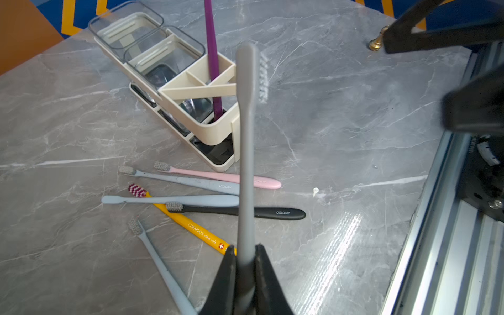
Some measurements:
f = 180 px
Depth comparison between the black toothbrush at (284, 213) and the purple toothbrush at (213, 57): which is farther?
black toothbrush
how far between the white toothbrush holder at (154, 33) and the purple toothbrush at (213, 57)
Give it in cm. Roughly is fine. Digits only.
11
